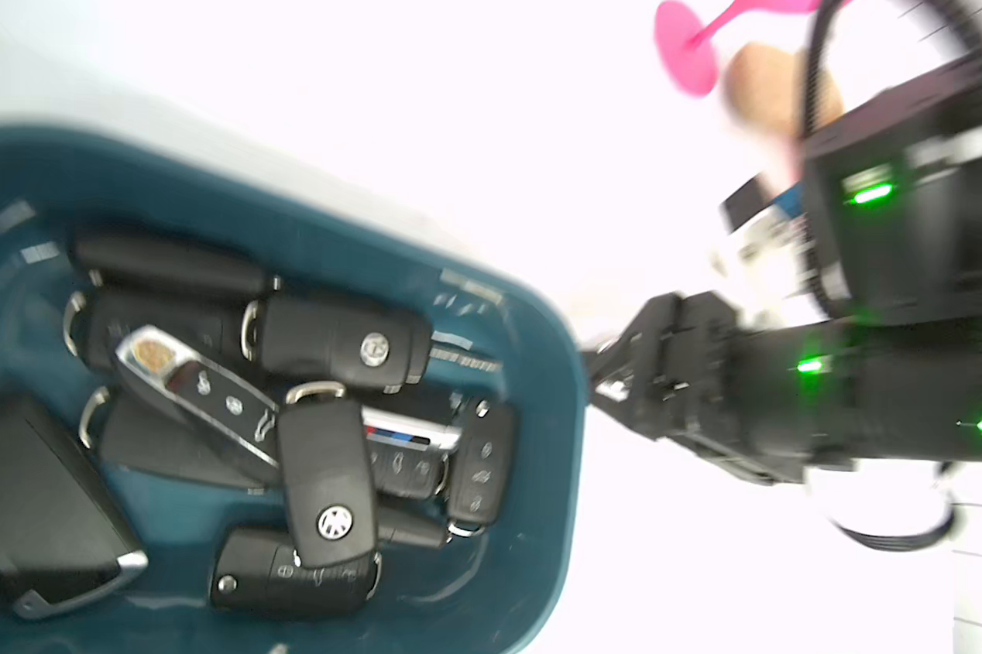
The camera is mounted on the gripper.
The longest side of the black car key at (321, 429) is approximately 2.7 inches.
